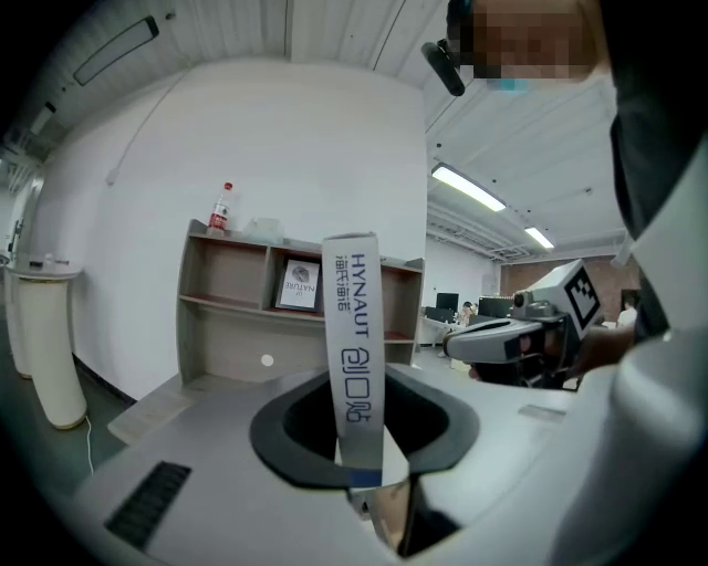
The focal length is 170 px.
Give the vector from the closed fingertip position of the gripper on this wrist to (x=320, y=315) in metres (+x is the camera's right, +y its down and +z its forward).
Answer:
(-0.145, 0.071, 0.475)

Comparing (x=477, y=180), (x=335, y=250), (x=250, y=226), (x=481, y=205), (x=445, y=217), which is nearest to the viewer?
(x=335, y=250)

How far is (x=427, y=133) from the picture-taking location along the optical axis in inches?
55.25

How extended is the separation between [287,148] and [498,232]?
4.188 meters

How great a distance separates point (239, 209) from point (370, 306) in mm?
788

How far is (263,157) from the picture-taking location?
2.015ft

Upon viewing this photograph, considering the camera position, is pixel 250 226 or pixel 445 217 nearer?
pixel 250 226

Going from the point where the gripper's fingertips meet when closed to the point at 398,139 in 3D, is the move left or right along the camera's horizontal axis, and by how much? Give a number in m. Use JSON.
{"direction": "right", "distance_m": 0.228}

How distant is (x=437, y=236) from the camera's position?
3.615m

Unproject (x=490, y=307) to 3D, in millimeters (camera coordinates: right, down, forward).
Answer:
(2037, 414, 2174)

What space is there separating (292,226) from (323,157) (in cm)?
37.8

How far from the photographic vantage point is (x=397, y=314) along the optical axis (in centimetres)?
75.1

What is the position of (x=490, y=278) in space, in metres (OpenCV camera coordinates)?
(4.000, -0.094, 4.303)

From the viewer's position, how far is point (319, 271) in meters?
0.650

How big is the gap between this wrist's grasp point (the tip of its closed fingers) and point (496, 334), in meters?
0.131

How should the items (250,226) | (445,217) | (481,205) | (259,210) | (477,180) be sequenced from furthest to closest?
1. (445,217)
2. (481,205)
3. (477,180)
4. (259,210)
5. (250,226)

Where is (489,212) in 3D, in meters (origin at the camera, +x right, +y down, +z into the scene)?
(2.401, -1.256, 2.482)

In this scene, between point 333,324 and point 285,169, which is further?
point 285,169

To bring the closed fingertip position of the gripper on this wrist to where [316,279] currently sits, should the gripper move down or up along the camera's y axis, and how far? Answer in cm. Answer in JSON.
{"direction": "up", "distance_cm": 6.1}

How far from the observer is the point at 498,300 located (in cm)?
207.5

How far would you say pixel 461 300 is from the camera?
3.999 m

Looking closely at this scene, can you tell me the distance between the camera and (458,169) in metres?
1.811

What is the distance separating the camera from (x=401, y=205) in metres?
0.775

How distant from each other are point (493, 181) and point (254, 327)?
3.076 m

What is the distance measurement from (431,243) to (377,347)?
4.226m

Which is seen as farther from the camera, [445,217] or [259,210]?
[445,217]

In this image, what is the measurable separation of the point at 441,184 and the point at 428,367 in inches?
116.52
